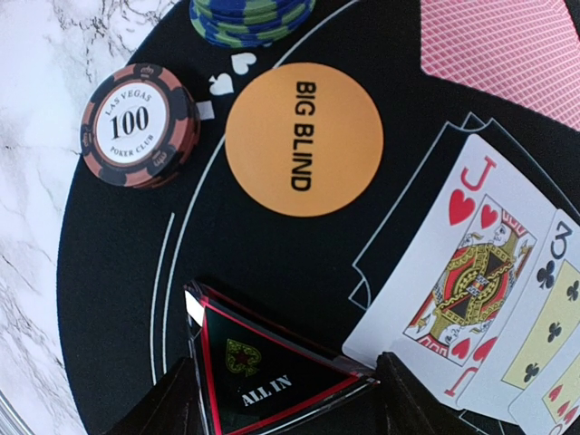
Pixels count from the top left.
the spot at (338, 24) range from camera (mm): 95
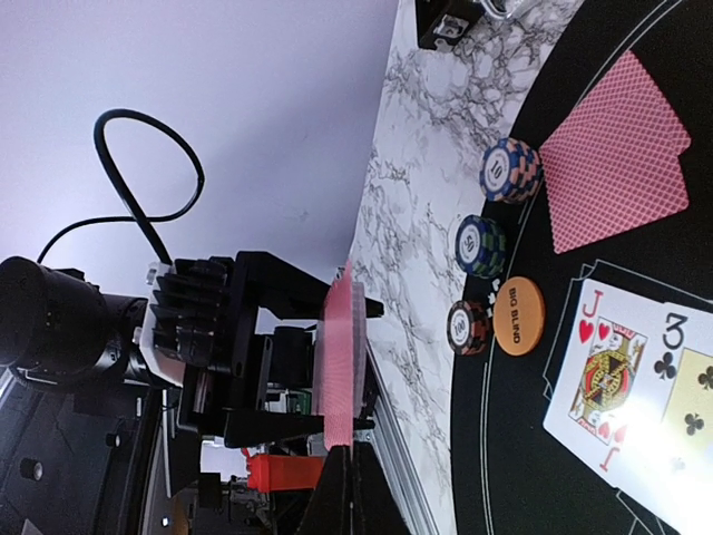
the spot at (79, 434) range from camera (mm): 3670
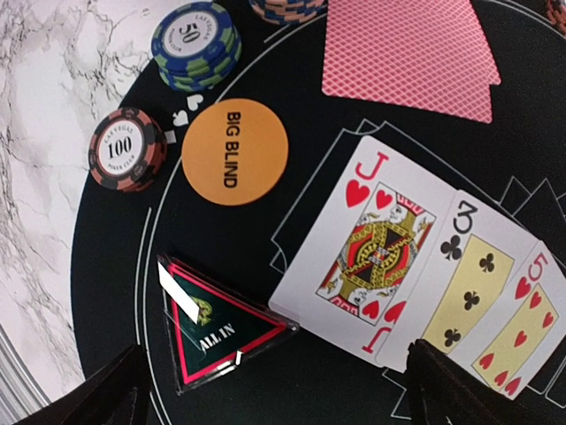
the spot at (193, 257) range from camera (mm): 135
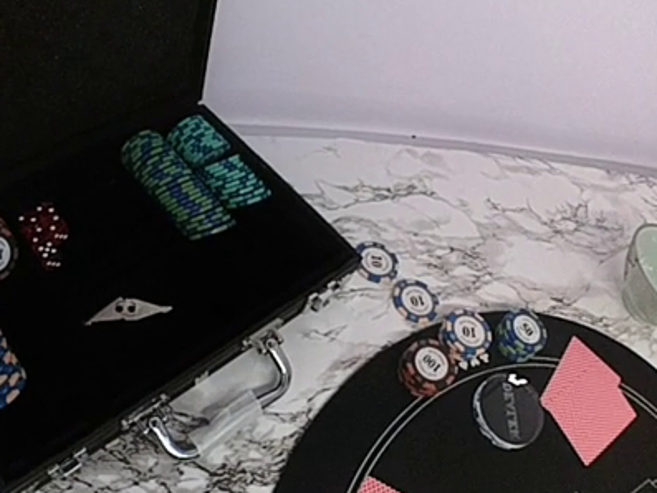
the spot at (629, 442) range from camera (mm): 420
